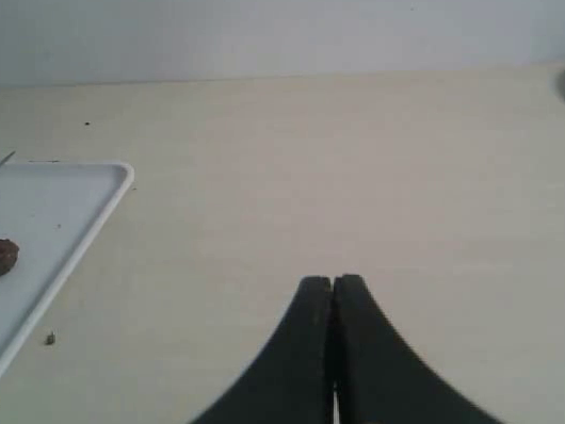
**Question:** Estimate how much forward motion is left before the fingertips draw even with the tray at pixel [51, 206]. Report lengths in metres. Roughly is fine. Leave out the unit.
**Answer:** 0.33

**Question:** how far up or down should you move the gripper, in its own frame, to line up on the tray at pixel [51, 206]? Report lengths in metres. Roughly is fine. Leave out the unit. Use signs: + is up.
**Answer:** -0.12

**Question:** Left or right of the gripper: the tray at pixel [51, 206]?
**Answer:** left

